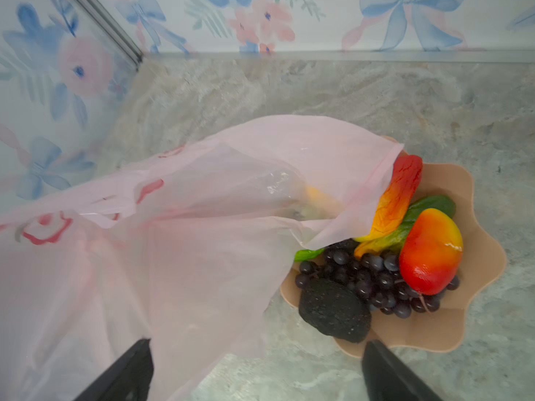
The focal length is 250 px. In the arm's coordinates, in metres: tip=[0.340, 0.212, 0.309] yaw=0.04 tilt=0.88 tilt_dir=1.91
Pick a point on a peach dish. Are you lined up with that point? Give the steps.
Peach dish: at (448, 325)
Where the gripper would land, going straight down: (324, 328)
Error right in the picture ≈ 0.127 m
Error up in the picture ≈ 0.004 m
Picture right, in the arm's axes = (cos(yaw), sin(yaw)) = (cos(0.04), sin(0.04)) = (0.999, 0.040)
Picture up, in the arm's axes = (-sin(yaw), cos(yaw)) = (-0.040, 0.999)
Move = error right · picture right + error up · picture up = 0.127 · (0.999, 0.040) + 0.004 · (-0.040, 0.999) = (0.127, 0.009) m
Goal = tip + move = (0.340, 0.212) + (0.127, 0.009) = (0.467, 0.221) m
Length of the move = √(0.127² + 0.009²) = 0.127 m
Lined up (within 0.02 m)? 0.127 ≥ 0.02, so no
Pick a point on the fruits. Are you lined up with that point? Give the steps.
Fruits: at (381, 267)
Where the gripper would land, going straight down: (324, 328)
Error right in the picture ≈ 0.069 m
Error up in the picture ≈ 0.061 m
Picture right, in the arm's axes = (cos(yaw), sin(yaw)) = (cos(0.04), sin(0.04)) = (0.999, 0.040)
Picture up, in the arm's axes = (-sin(yaw), cos(yaw)) = (-0.040, 0.999)
Move = error right · picture right + error up · picture up = 0.069 · (0.999, 0.040) + 0.061 · (-0.040, 0.999) = (0.066, 0.064) m
Goal = tip + move = (0.340, 0.212) + (0.066, 0.064) = (0.406, 0.276) m
Length of the move = √(0.066² + 0.064²) = 0.092 m
Lined up (within 0.02 m)? 0.092 ≥ 0.02, so no
